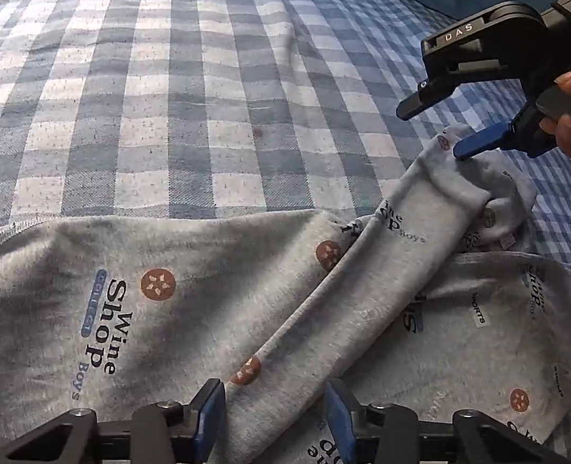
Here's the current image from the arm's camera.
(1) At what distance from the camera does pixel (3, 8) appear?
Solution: around 0.301 m
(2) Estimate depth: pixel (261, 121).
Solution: around 0.291 m
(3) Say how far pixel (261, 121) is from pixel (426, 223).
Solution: around 0.139 m
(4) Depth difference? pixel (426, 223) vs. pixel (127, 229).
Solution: around 0.075 m
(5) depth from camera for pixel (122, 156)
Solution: around 0.236 m
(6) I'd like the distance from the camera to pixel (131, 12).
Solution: around 0.335 m
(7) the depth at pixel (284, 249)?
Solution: around 0.208 m
